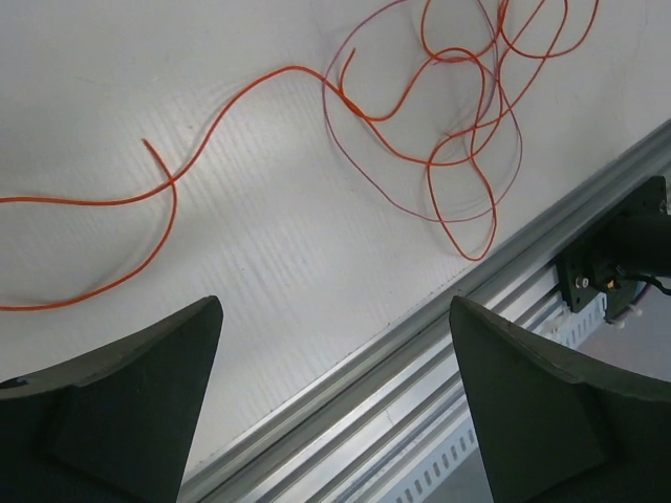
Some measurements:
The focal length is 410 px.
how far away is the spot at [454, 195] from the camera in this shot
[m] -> About 0.310 m
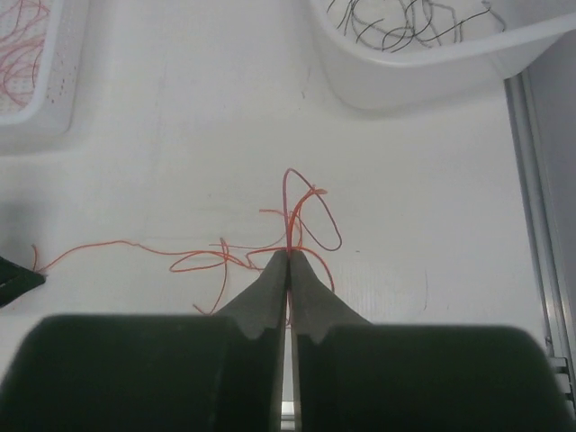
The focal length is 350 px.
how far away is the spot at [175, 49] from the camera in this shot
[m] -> About 0.566 m
